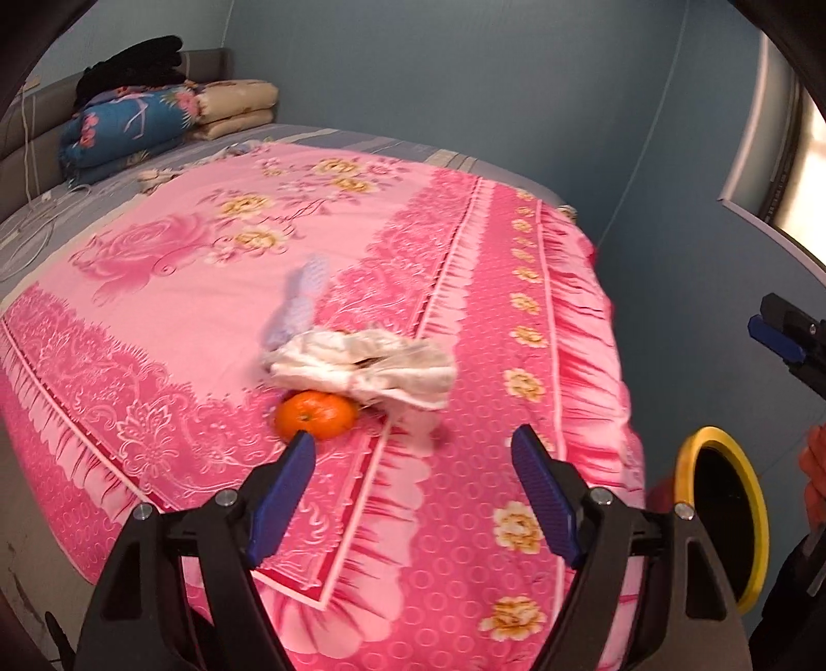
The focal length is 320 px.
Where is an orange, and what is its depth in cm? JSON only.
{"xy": [316, 420], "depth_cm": 23.5}
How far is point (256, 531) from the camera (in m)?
0.065
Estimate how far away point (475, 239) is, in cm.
58.3
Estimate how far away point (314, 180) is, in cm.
68.5
